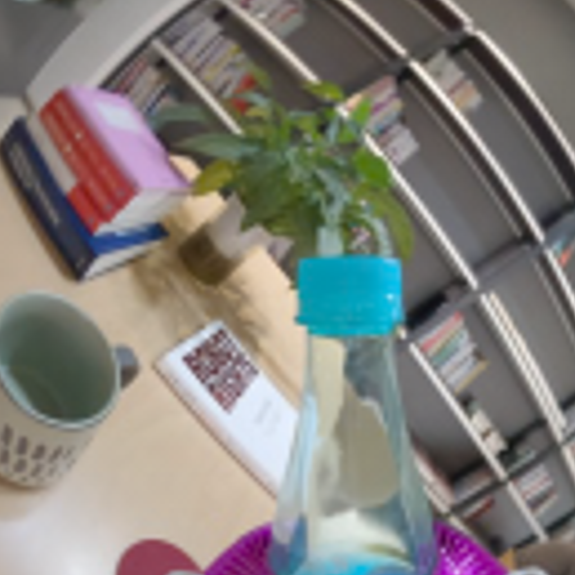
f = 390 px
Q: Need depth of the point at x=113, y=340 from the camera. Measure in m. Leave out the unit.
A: 0.37
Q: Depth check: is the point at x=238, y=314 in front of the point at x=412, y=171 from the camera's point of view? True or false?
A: True.
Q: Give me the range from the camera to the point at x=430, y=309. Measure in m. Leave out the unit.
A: 1.96
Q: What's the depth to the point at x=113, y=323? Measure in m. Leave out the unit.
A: 0.39
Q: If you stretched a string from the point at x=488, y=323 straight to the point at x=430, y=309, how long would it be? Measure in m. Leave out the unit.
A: 0.36
